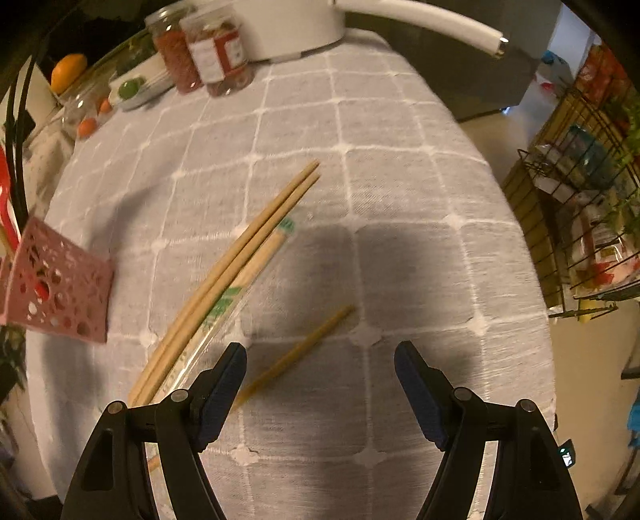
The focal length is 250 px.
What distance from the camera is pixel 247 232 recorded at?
148 mm

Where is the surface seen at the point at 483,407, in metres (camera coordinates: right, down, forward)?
(0.054, 0.042, 0.061)

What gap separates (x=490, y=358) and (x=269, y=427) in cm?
13.4

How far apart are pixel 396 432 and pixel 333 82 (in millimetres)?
308

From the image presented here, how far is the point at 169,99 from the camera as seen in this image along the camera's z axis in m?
0.224

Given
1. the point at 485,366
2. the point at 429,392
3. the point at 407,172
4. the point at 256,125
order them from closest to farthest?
the point at 429,392 < the point at 485,366 < the point at 407,172 < the point at 256,125

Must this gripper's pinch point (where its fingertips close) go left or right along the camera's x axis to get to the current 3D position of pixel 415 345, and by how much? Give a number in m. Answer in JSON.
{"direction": "right", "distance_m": 0.050}

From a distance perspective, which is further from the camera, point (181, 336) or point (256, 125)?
point (256, 125)

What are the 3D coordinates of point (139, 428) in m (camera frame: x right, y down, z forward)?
(-0.061, 0.050, 0.055)

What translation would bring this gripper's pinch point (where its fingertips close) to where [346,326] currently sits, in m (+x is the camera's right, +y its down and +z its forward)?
(0.012, -0.012, 0.003)

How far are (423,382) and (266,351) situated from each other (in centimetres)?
8.5

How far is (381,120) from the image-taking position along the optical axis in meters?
0.177

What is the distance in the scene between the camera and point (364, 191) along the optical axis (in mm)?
157

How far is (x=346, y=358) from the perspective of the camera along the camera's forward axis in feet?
0.415

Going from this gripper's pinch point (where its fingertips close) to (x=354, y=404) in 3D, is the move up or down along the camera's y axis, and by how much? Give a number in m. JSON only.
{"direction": "down", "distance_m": 0.029}

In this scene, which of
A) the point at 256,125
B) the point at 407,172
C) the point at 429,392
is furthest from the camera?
the point at 256,125

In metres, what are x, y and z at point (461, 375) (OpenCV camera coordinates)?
(0.079, 0.053, 0.117)

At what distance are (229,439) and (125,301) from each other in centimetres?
12.7

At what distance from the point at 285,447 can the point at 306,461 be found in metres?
0.015

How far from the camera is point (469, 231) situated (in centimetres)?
14.3

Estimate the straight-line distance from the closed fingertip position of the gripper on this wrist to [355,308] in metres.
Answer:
0.028

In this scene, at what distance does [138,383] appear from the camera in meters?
0.122

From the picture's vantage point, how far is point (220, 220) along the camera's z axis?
0.158 meters

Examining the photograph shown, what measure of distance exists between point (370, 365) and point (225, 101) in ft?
0.951

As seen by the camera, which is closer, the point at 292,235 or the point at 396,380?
the point at 396,380

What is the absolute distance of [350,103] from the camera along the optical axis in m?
0.186
